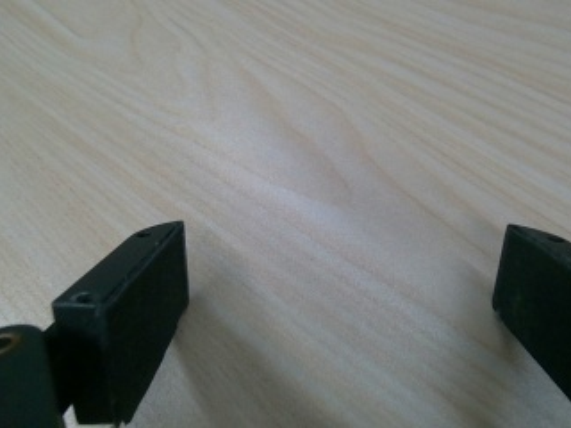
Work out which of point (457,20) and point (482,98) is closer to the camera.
point (482,98)
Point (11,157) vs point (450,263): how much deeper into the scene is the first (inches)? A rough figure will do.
1
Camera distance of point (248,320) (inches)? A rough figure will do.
4
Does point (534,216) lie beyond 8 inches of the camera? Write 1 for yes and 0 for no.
0
